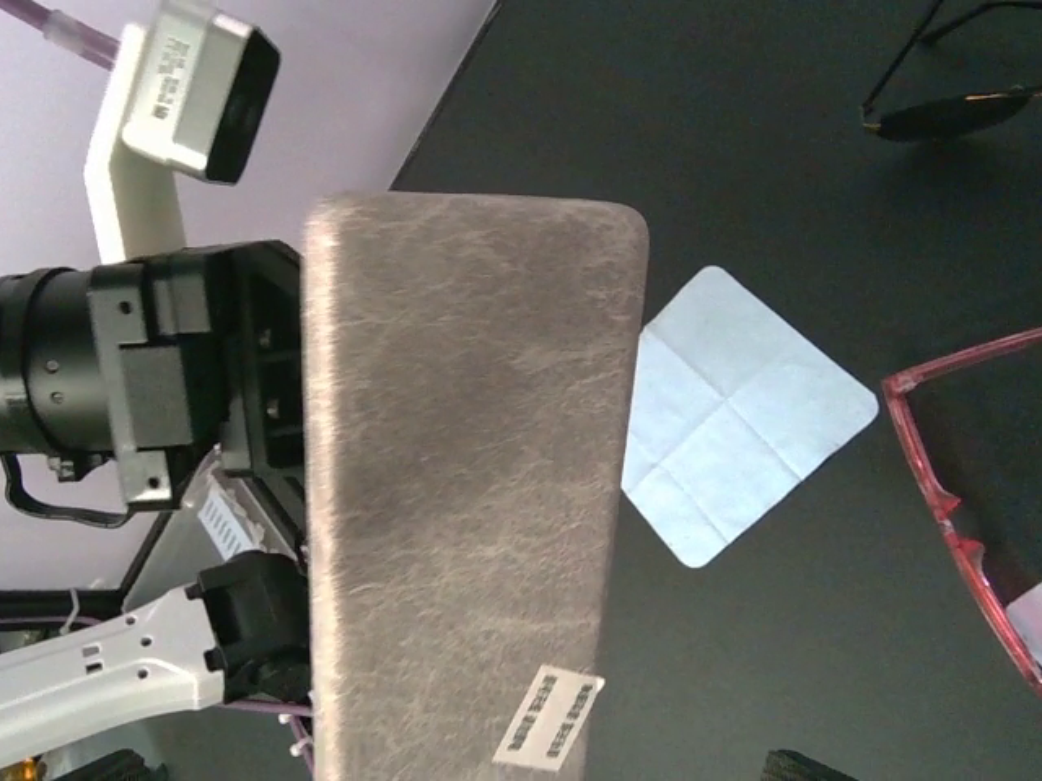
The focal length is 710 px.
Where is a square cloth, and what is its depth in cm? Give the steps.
Pixel: (749, 407)
Edges: (631, 501), (797, 334)
Apparent size = √((797 - 631)² + (501 - 334)²) = 235 px
Real size ≈ 13.8 cm
Depth = focal length · real size / apparent size = 710 · 13.8 / 235 = 41.7 cm
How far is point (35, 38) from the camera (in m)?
0.49
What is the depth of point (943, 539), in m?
0.34
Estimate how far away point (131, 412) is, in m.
0.17
